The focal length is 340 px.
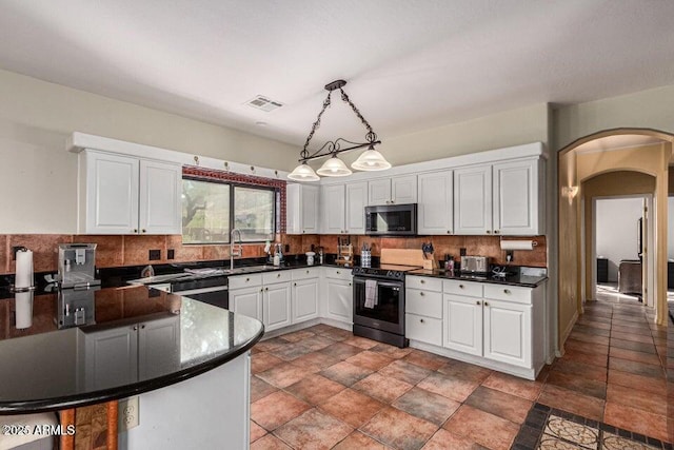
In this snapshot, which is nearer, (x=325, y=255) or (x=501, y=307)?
(x=501, y=307)

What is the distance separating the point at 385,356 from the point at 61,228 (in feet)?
11.1

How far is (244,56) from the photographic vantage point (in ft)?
8.30

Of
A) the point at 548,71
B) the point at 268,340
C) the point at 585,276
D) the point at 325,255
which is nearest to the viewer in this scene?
the point at 548,71

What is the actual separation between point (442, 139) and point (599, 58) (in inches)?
71.4

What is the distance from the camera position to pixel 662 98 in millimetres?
3049

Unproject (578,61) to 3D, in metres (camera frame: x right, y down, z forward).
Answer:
(1.87, -1.26, 2.61)

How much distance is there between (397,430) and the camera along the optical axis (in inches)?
91.0

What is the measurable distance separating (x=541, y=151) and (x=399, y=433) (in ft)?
9.13

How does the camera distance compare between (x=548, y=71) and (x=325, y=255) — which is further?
(x=325, y=255)

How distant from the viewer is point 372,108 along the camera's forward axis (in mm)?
3584

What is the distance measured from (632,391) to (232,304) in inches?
151

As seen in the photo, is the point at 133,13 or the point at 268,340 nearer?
the point at 133,13

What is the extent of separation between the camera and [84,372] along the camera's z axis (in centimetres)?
105

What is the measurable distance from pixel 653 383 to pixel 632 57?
2.81 metres

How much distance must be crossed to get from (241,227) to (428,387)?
3.04 meters

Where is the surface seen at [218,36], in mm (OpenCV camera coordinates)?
(-802, -1276, 2277)

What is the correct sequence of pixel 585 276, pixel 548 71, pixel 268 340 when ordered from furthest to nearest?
1. pixel 585 276
2. pixel 268 340
3. pixel 548 71

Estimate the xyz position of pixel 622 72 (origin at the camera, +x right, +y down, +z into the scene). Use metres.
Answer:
(2.36, -1.26, 2.78)

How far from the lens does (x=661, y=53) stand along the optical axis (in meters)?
2.49

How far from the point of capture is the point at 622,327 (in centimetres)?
478

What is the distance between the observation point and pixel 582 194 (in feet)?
20.0

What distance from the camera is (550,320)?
3568 mm
